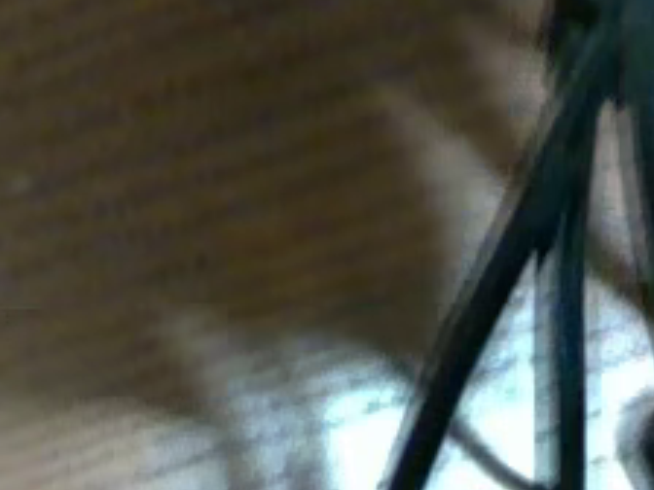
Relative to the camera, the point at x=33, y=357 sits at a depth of 0.12 m.
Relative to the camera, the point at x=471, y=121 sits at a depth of 0.11 m.
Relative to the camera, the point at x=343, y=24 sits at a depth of 0.11 m.
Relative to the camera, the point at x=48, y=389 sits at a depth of 0.12 m.
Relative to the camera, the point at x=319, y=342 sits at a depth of 0.12 m.
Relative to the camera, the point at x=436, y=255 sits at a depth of 0.12 m.
